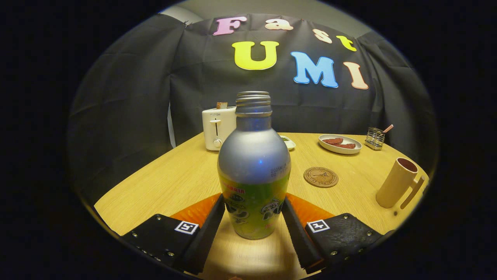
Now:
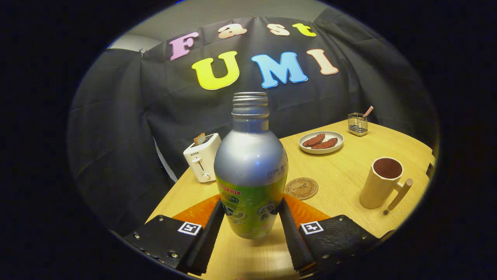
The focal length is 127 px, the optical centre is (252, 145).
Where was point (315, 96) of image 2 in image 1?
[340, 104]
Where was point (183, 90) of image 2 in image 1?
[217, 63]
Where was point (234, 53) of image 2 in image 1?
[276, 43]
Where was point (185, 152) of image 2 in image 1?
[204, 111]
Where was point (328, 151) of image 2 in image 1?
[347, 152]
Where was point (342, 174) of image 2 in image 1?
[359, 173]
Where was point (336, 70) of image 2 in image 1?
[366, 86]
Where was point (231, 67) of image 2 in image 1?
[269, 55]
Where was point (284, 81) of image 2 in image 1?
[315, 81]
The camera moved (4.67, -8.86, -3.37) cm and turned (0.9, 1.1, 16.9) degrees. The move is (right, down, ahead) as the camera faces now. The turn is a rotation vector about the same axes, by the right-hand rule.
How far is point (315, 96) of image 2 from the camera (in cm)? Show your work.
Same point in image 1: (340, 104)
Lens distortion: too large to triangulate
Depth by eye ≈ 71.1 cm
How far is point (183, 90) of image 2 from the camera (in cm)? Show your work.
Same point in image 1: (217, 63)
Lens distortion: too large to triangulate
Depth by eye ≈ 65.0 cm
